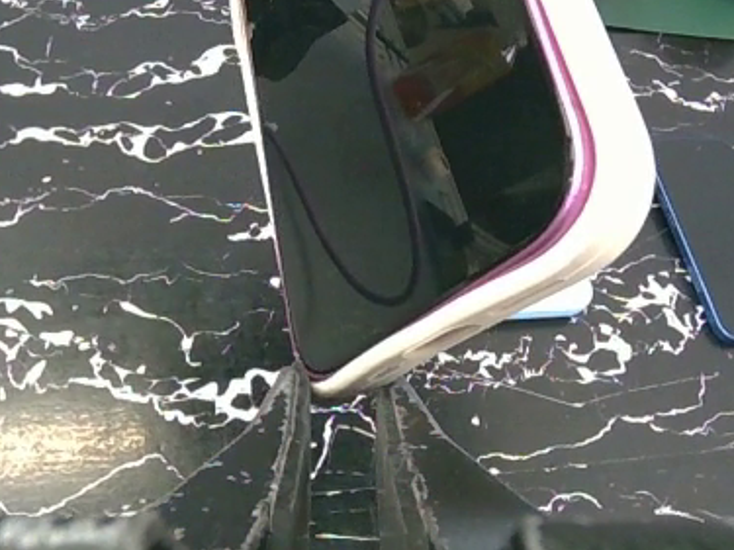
Question: Left or right of the claw is the cream phone case at (605,192)?
Answer: right

